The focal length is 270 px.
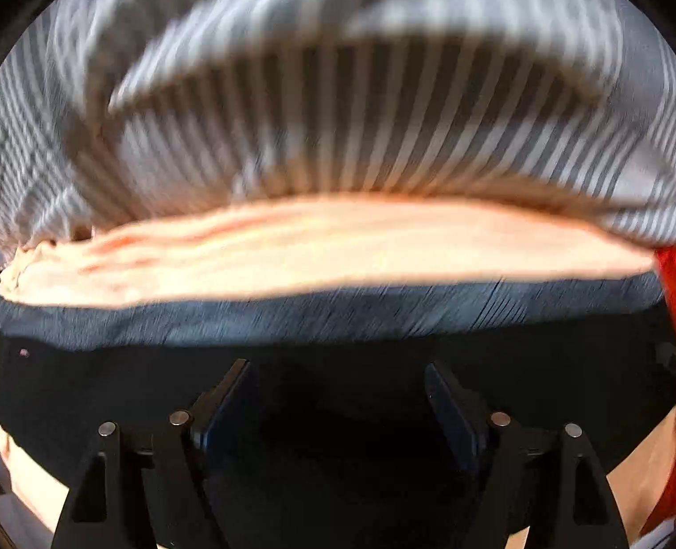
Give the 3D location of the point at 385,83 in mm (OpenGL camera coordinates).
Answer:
(18, 76, -87)

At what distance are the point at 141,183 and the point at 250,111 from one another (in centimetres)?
10.5

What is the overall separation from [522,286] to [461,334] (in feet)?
0.19

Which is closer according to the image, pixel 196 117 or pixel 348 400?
pixel 196 117

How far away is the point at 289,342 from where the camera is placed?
14.8 centimetres

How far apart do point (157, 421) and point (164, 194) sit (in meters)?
0.15

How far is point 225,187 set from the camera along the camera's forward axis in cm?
15.6

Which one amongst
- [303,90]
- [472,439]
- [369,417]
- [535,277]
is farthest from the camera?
[535,277]

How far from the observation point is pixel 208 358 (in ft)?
0.49

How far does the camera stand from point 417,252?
16.8 cm

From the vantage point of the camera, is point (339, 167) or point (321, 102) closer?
point (321, 102)

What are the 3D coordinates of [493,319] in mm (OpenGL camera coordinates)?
(94, -26, -144)

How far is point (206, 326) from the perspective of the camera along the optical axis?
156 millimetres

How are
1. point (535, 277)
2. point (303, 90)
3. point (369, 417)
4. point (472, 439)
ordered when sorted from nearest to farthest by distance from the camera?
point (472, 439) < point (303, 90) < point (369, 417) < point (535, 277)

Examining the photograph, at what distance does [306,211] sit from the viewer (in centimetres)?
17.1

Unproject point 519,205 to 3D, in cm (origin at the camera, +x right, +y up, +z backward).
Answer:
(13.2, 5.2, -16.4)

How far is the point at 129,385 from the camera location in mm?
143

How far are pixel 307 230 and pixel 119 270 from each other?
0.17 meters

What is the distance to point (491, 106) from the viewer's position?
0.09 meters

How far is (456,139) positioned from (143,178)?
0.19 m

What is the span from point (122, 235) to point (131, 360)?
0.10 m

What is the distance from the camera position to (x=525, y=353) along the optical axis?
5.28 inches
